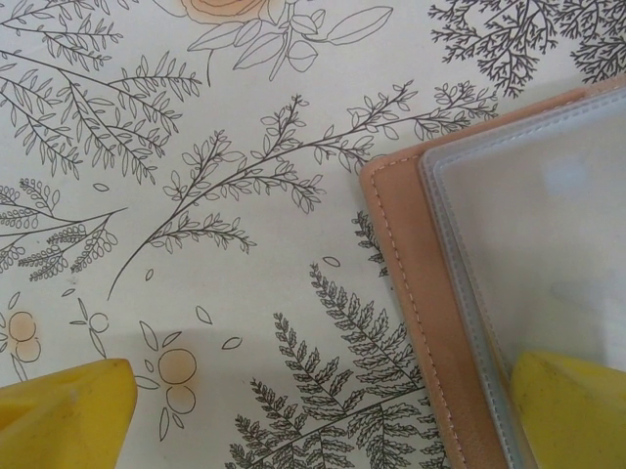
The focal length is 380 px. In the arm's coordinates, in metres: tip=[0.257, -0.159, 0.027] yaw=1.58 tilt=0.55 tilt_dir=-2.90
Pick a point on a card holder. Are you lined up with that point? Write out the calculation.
Card holder: at (483, 239)
Spot straight below the gripper: (331, 359)
Gap right in the picture ≈ 0.042 m
Gap up in the picture ≈ 0.034 m
Picture right, in the arm's axes = (cos(yaw), sin(yaw)) = (cos(1.58), sin(1.58)) = (-0.009, 1.000)
Picture up, in the arm's axes = (-sin(yaw), cos(yaw)) = (-1.000, -0.009)
Move = gap right × picture right + gap up × picture up = 0.042 × (-0.009, 1.000) + 0.034 × (-1.000, -0.009) = (-0.034, 0.042) m
Goal = tip + move = (0.257, -0.159) + (-0.034, 0.042) = (0.223, -0.117) m
Distance to move = √((-0.034)² + 0.042²) = 0.054 m
Lined up (within 0.02 m)? 0.054 ≥ 0.02, so no
